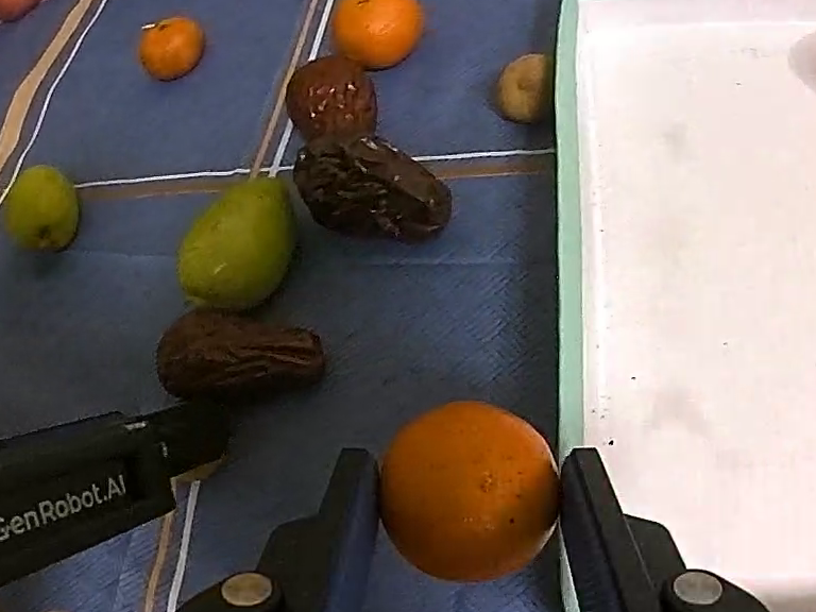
Trimming the image upward from its lower edge, which of the orange seen at x=468, y=502 or the green pear-shaped fruit seen at x=238, y=248 is the last to be trimmed off?
(a) the orange
(b) the green pear-shaped fruit
Answer: b
Consider two claims. First: the orange seen at x=468, y=502 is farther from the lens than the dark wrinkled fruit seen at x=356, y=186. Second: the dark wrinkled fruit seen at x=356, y=186 is farther from the lens than the orange seen at x=468, y=502. Which one is correct, the first claim or the second claim?
(a) the second claim
(b) the first claim
Answer: a
If this image were shown on a transparent display and viewed from its back, is the orange seen at x=468, y=502 to the left or right of the green pear-shaped fruit seen at x=238, y=248?
(a) right
(b) left
Answer: b
Suppose the orange seen at x=468, y=502 and the green pear-shaped fruit seen at x=238, y=248 swapped spots. In the image, which side of the orange seen at x=468, y=502 would the green pear-shaped fruit seen at x=238, y=248 then be on: left or right?
(a) right
(b) left
Answer: a
